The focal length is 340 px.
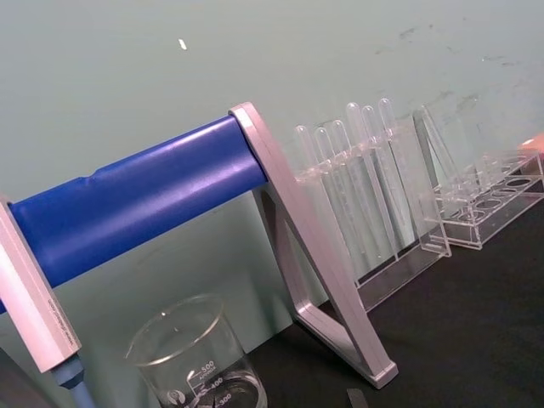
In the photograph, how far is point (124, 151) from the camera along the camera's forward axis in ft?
1.257

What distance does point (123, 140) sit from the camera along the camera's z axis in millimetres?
381

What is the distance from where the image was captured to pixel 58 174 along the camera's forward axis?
1.177 ft

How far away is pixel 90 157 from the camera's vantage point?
1.214 feet

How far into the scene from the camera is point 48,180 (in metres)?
0.355

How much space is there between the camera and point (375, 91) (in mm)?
507

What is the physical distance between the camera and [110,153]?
0.377m
